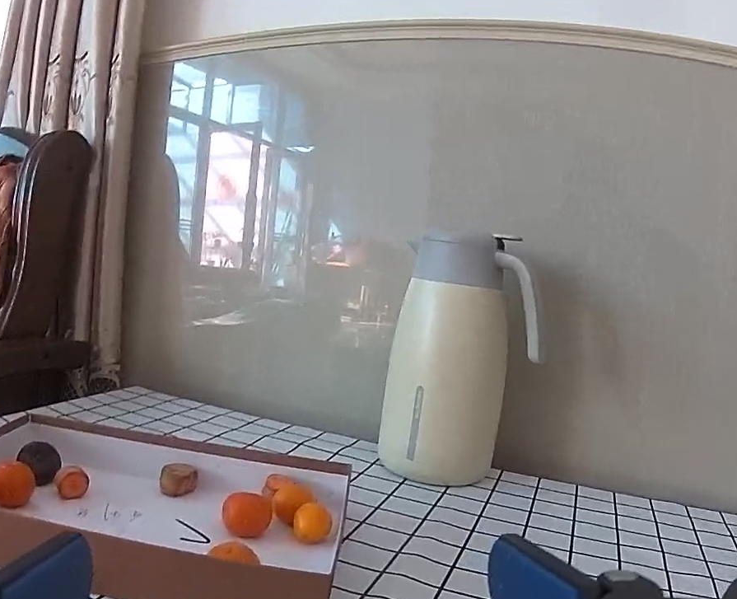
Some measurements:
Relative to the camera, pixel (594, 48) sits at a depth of 70.6 centimeters.
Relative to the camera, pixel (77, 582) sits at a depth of 10.3 centimeters.
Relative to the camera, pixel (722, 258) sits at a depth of 65.5 centimeters.
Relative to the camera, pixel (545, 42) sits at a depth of 72.8 centimeters.
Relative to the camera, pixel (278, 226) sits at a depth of 86.3 centimeters.
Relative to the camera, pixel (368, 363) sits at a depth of 81.5 centimeters.
